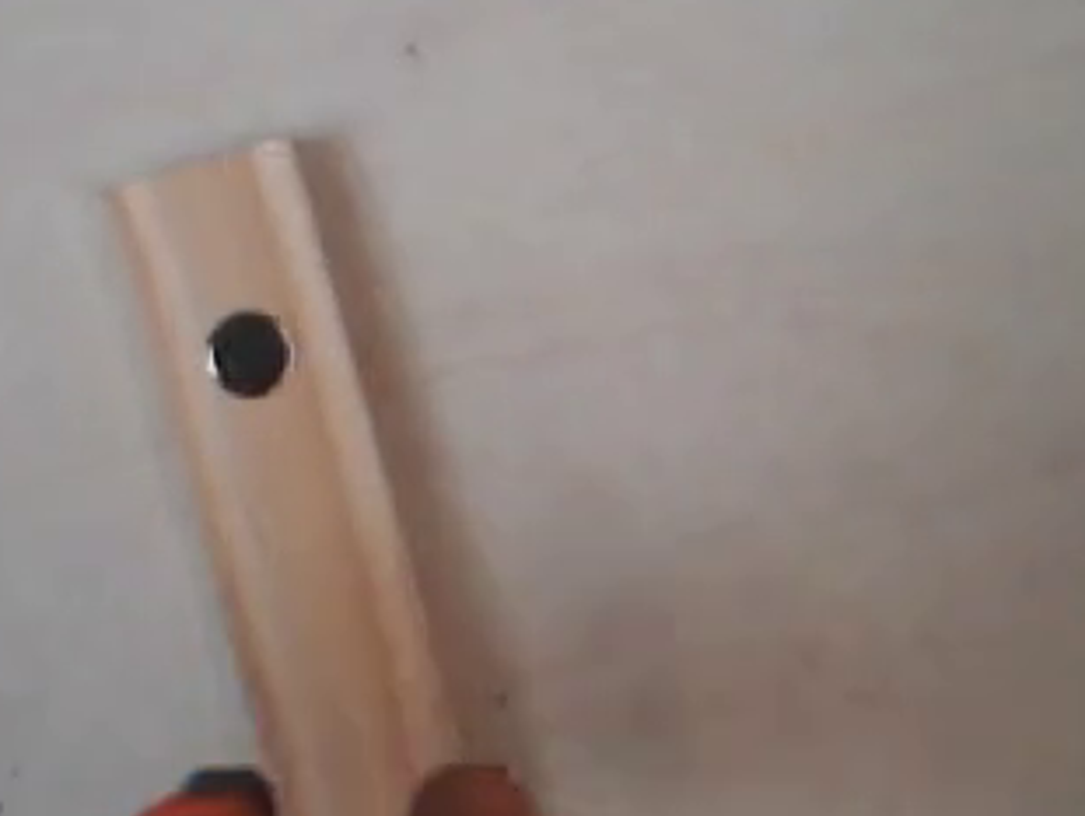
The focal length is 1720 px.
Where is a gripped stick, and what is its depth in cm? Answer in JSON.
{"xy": [236, 281], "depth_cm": 14.5}
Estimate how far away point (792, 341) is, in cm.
15.5
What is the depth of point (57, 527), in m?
0.150
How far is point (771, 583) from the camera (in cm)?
15.6
